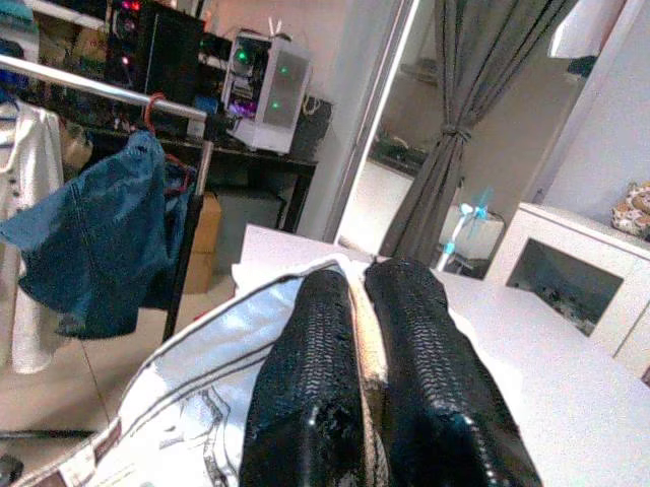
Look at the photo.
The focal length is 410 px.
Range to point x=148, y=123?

32.2 in.

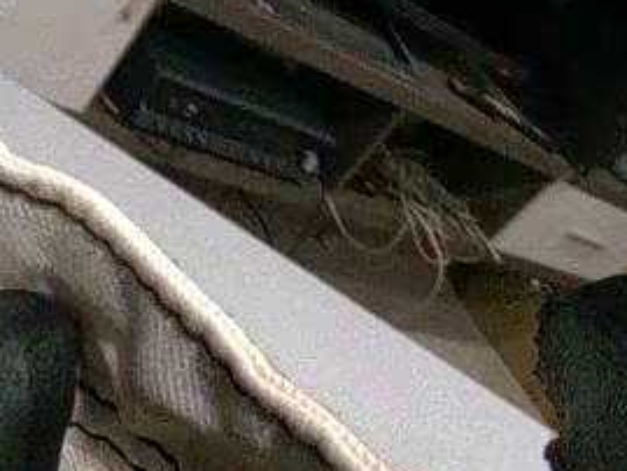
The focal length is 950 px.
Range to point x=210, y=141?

53.7 in.

